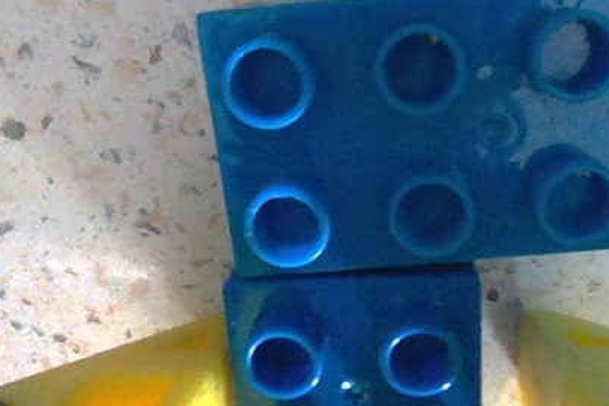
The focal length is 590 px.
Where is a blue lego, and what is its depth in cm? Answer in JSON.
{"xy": [355, 373], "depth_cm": 7.4}
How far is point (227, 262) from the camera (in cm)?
9.1
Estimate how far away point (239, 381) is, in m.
0.074
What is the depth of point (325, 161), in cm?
6.7
